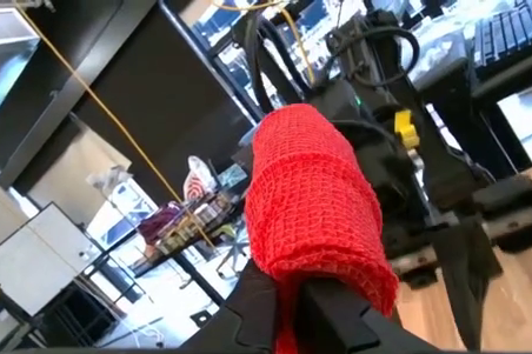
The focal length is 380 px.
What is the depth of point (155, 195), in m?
3.922
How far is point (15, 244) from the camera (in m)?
4.069
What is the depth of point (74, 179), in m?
4.119
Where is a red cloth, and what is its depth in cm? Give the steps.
Pixel: (313, 206)
Opposite edges: (259, 266), (382, 245)
Size in pixels = sqrt((382 - 259)**2 + (266 - 245)**2) = 125 px
True size ~ 3.2 cm
Distance = focal length * true size / size in pixels = 380 * 3.2 / 125 = 9.7 cm
